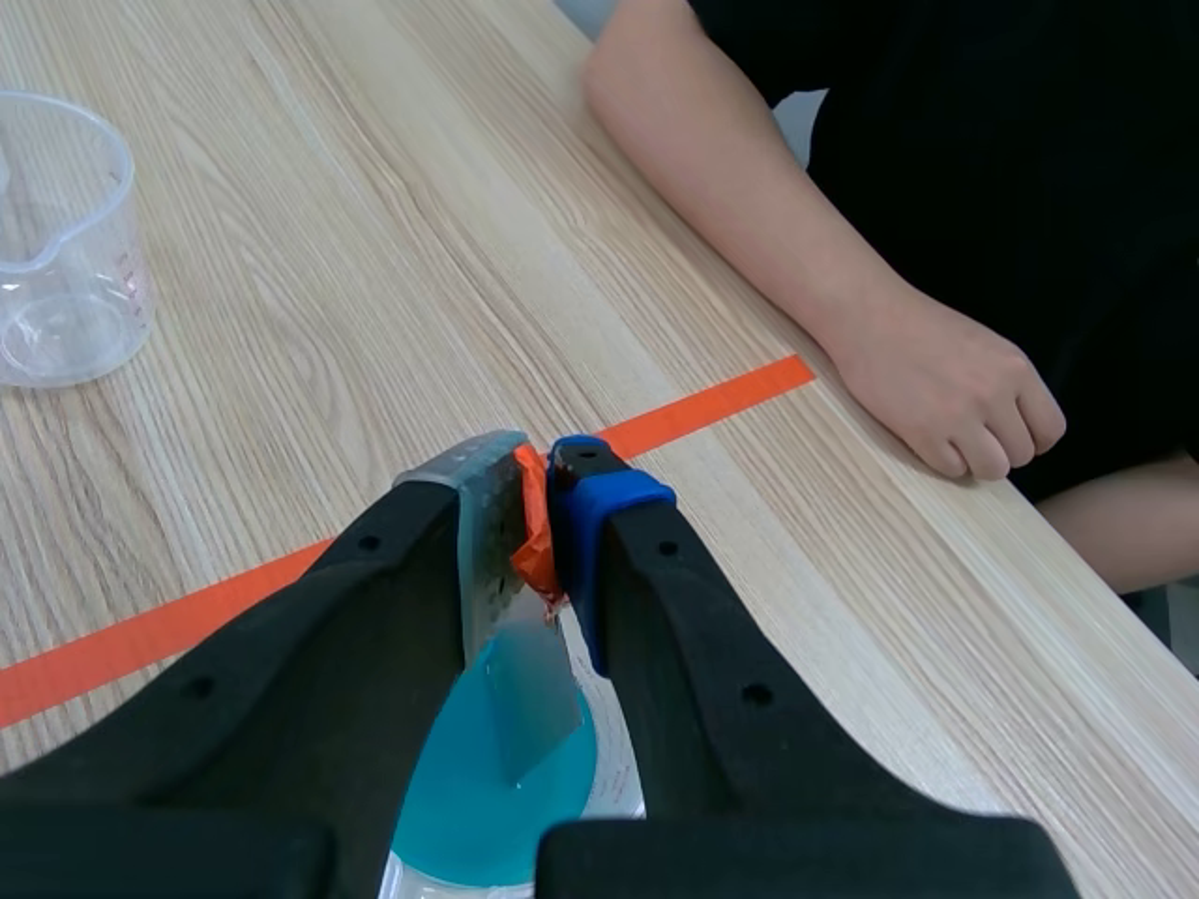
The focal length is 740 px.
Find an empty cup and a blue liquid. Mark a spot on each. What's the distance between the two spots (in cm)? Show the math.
Empty cup: pixel (55, 244), depth: about 24.2 cm
Blue liquid: pixel (471, 804), depth: about 23.0 cm
Difference across the image: about 23.0 cm
Depth difference = 24.2 - 23.0 = 1.2 cm
Total distance = sqrt(difference across the image^2 + depth difference^2) = sqrt(23.0^2 + 1.2^2) = 23.0 cm
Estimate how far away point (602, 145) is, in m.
0.501
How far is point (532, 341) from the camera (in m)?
0.388
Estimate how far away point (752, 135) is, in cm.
43.7
